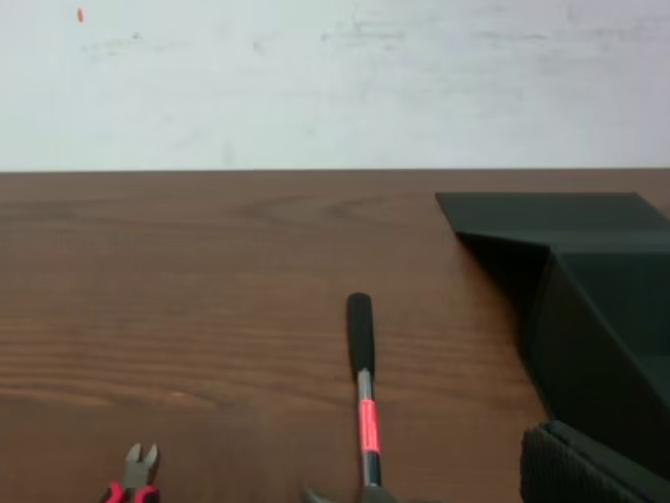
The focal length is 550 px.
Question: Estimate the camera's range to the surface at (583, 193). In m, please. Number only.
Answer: 0.570

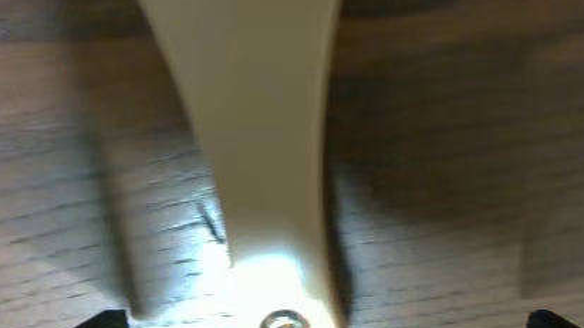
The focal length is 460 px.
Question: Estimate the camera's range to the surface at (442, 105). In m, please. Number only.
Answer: 0.087

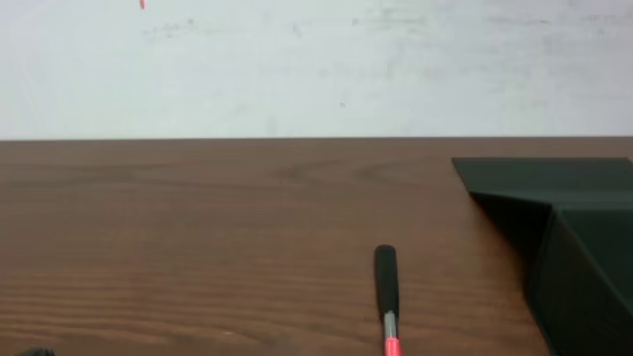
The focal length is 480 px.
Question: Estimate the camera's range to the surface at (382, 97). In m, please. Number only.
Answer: 0.581

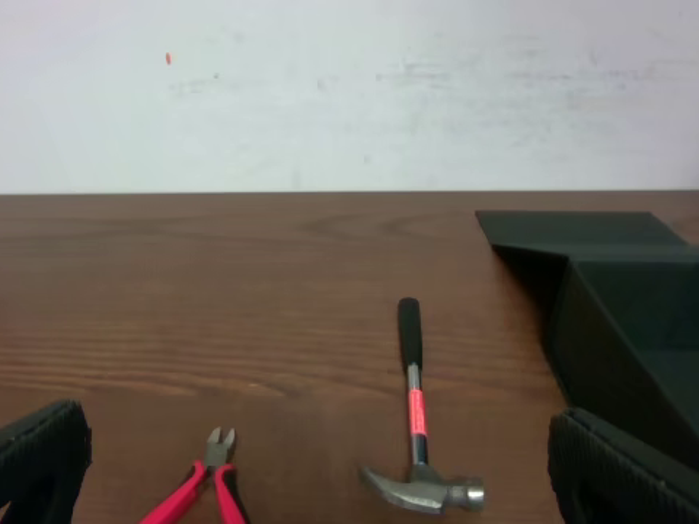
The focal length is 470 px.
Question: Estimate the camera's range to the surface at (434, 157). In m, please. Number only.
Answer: 0.578

